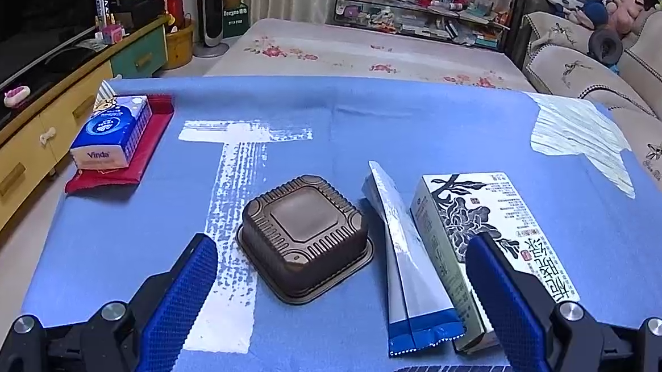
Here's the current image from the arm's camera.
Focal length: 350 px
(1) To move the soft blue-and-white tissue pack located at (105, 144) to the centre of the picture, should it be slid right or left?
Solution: right
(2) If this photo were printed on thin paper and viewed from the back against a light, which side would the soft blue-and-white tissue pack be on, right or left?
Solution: right
